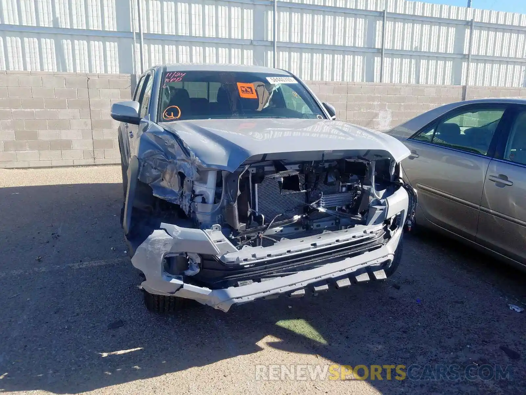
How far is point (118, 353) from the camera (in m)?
2.926
